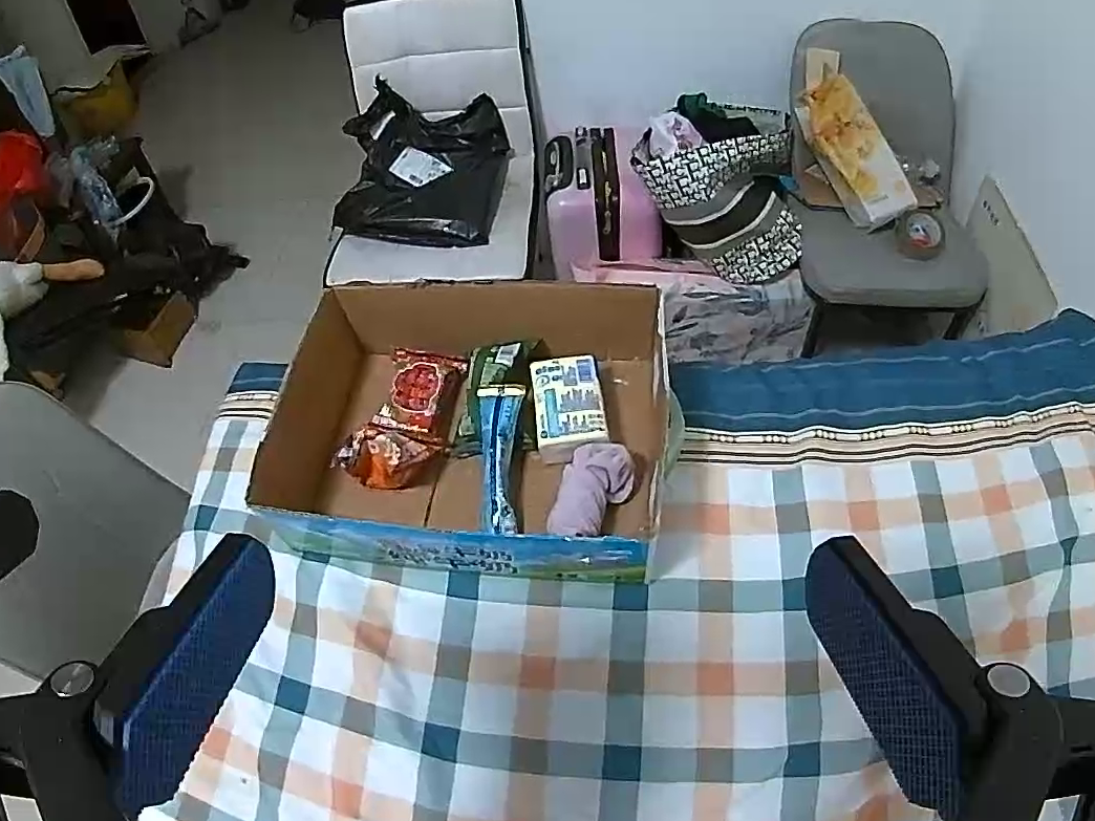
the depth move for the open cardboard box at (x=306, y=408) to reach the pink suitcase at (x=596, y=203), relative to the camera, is farther
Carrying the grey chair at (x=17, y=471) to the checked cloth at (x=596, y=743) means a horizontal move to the right in the frame.
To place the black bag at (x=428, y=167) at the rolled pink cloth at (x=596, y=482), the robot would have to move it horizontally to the right in the image.
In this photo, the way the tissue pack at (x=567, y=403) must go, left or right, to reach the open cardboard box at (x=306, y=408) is left.
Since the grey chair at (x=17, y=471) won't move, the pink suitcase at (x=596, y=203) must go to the left in the image to meet it.
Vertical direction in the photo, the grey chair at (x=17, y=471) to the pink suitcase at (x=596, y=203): up.
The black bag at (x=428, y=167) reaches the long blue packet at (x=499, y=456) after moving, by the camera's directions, 199 millimeters right, 492 millimeters down and 761 millimeters back.
